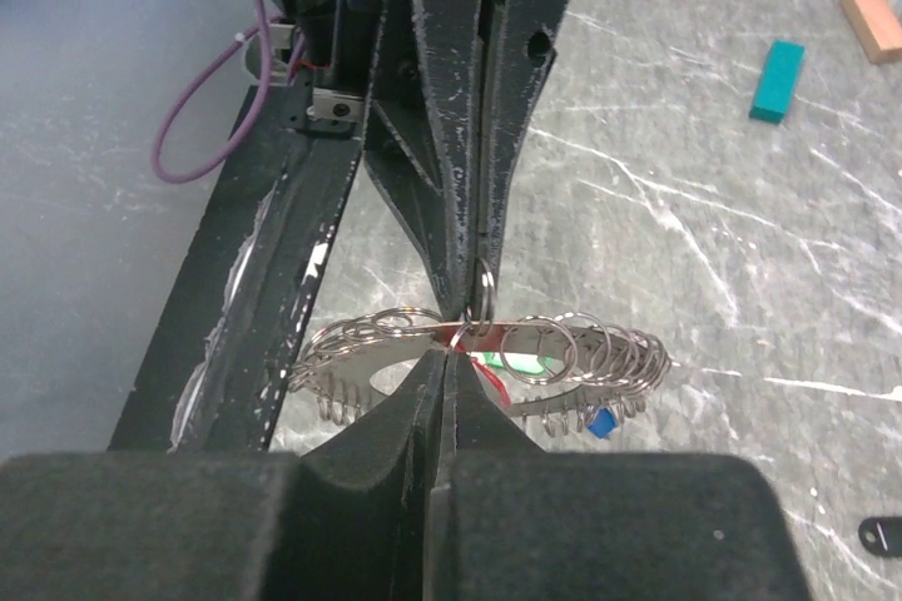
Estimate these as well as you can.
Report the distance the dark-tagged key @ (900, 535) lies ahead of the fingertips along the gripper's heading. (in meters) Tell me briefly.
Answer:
The dark-tagged key @ (900, 535): 0.018 meters.
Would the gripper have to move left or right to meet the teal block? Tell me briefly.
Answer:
From what I can see, right.
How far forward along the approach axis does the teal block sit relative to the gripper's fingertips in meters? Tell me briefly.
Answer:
Roughly 0.343 meters.
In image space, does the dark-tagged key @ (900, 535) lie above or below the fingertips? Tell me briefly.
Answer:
The dark-tagged key @ (900, 535) appears below the fingertips in the photo.
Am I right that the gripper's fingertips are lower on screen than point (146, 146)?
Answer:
Yes.
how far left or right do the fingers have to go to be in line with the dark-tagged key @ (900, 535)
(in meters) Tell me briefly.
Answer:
Just about 0.266 meters to the right.
